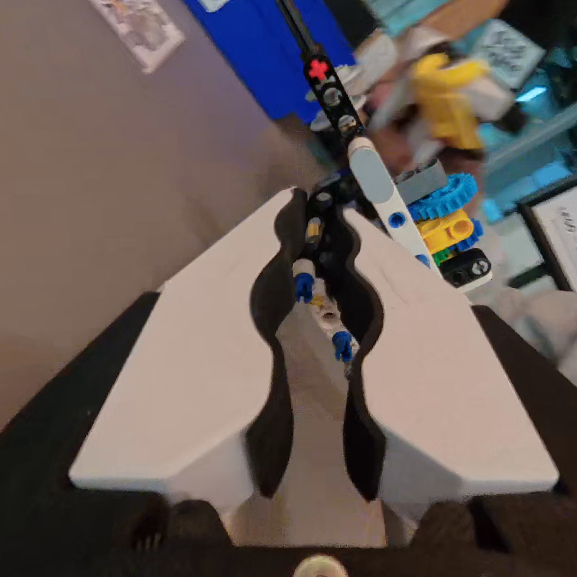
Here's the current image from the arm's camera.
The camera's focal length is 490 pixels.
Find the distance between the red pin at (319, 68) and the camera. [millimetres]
It's 137 millimetres away.
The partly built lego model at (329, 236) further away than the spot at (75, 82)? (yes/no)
no
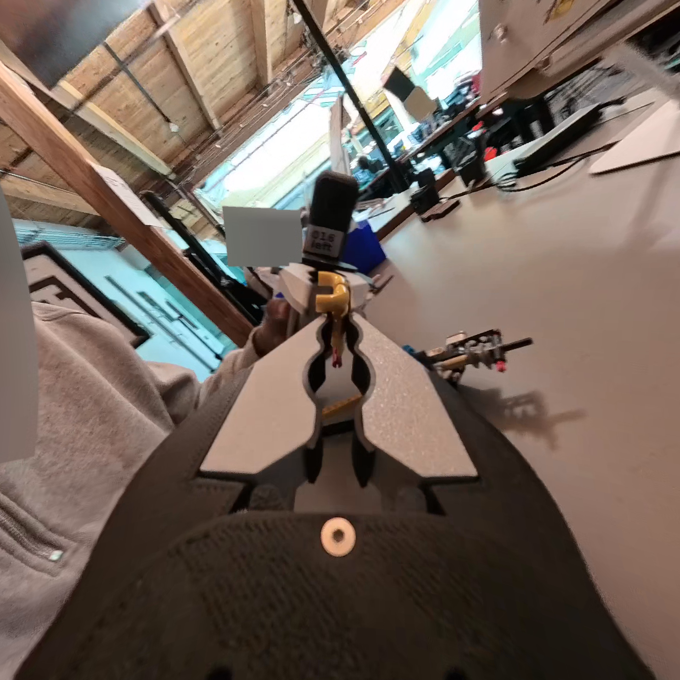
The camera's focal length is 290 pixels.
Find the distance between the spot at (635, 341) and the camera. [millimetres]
It's 173 millimetres away.
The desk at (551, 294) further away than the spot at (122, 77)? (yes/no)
no
